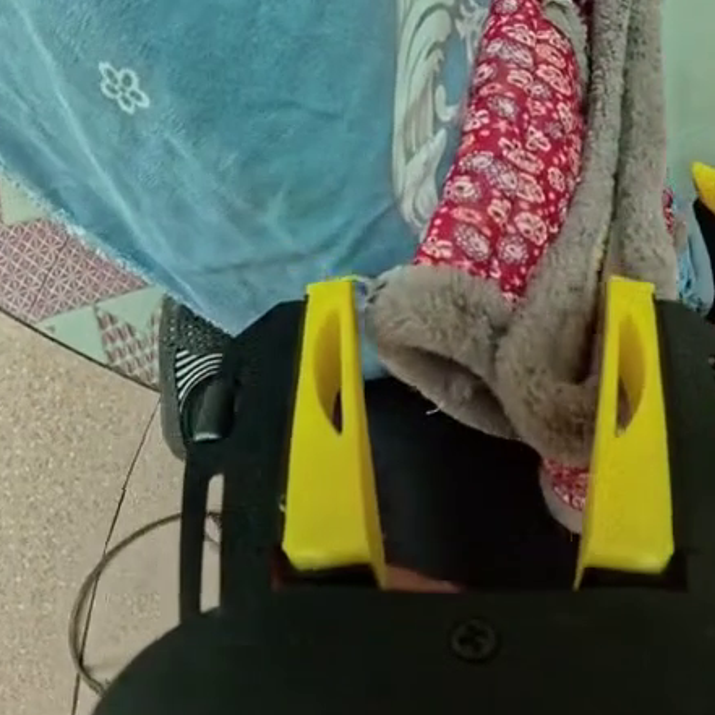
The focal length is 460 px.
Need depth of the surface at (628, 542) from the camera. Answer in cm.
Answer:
6.0 cm
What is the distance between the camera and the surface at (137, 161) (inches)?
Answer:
6.8 in
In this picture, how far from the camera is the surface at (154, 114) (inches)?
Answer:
5.8 in
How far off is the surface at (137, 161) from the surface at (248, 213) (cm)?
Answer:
5.4 cm
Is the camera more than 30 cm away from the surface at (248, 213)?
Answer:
No
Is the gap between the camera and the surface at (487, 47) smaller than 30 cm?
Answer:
Yes
